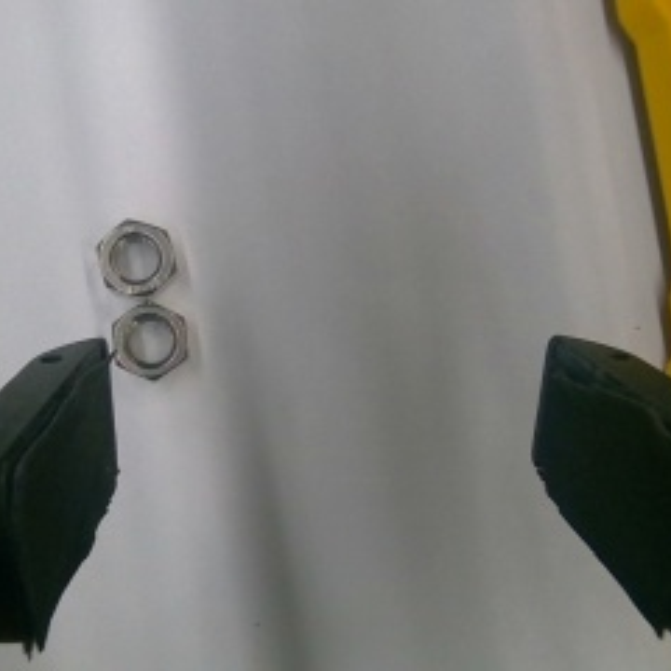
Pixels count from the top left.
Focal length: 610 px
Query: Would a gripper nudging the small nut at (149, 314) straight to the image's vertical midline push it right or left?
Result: Right
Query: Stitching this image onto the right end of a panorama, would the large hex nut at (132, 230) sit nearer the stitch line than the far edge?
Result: Yes
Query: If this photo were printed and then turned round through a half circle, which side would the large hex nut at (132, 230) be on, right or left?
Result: Right
